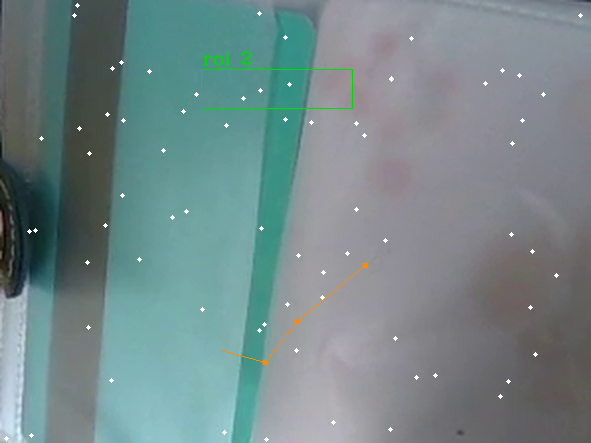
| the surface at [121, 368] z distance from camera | 14.3 centimeters |
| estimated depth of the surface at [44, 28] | 15.0 centimeters |
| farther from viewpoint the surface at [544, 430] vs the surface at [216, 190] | the surface at [216, 190] |
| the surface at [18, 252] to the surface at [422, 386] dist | 8.4 centimeters |
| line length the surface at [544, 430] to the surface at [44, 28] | 11.3 centimeters |
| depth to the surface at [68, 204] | 14.6 centimeters |
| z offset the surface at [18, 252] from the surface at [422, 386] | 4.9 centimeters |
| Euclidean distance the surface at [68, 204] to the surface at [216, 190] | 3.6 centimeters |
